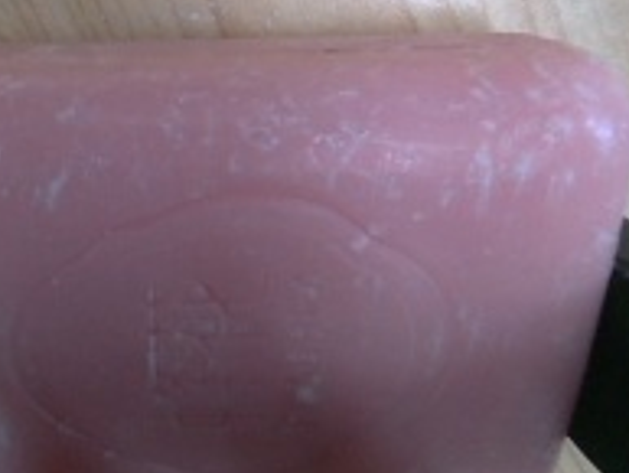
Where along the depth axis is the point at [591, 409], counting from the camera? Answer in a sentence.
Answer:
Relative to the camera, the point at [591, 409] sits at a depth of 3.4 inches.
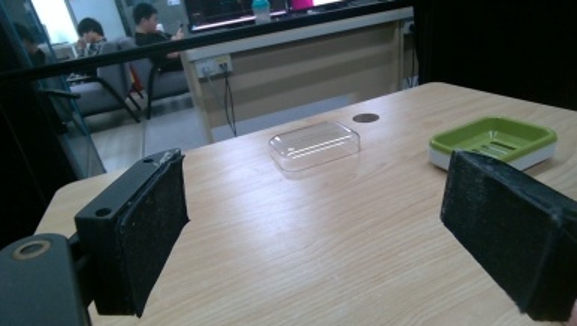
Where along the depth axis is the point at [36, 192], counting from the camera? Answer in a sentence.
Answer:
Relative to the camera, the point at [36, 192] sits at a depth of 46.2 inches.
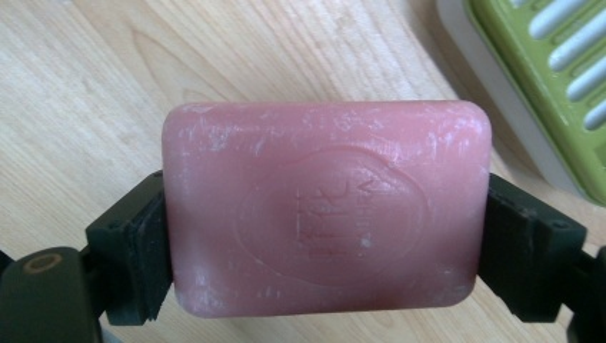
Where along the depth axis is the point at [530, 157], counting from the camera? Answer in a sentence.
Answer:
Relative to the camera, the point at [530, 157] sits at a depth of 6.1 inches.
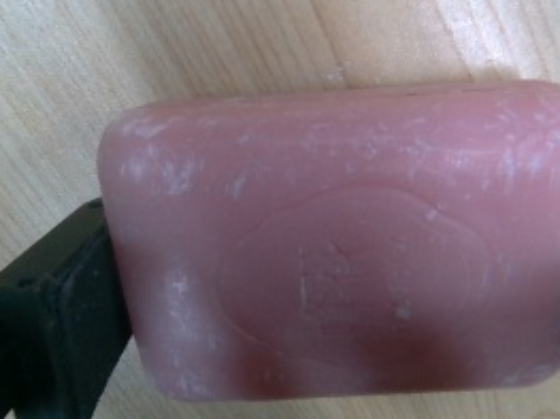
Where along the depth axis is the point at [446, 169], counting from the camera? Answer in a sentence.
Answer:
Relative to the camera, the point at [446, 169] sits at a depth of 2.4 inches.
